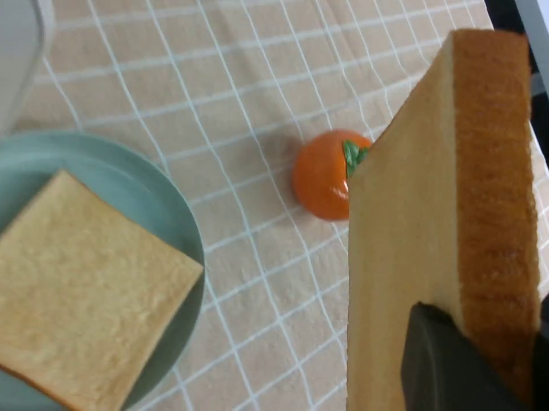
Question: Of the spot at pixel (114, 116) and the spot at pixel (480, 257), which sits deeper in the scene?
Answer: The spot at pixel (114, 116)

Question: Camera-to-spot at pixel (495, 273) range?
Answer: 3.1 inches

Question: The spot at pixel (522, 386) and the spot at pixel (495, 273): distance?
Answer: 1.3 inches

Question: Which of the spot at pixel (522, 386) and the spot at pixel (71, 23) is at the greater distance from the camera?
Answer: The spot at pixel (71, 23)

Question: Checking: how far is the spot at pixel (189, 99) from my camera right now?
Answer: 16.8 inches

Question: Where along the depth axis is the spot at pixel (44, 77), counting from the camera?
Answer: 13.8 inches

